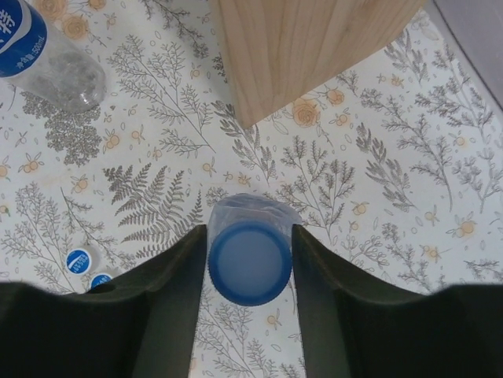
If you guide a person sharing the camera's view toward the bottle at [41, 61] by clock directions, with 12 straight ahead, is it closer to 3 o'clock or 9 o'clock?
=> 9 o'clock.
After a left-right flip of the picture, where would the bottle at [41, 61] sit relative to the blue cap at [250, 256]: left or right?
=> Right.
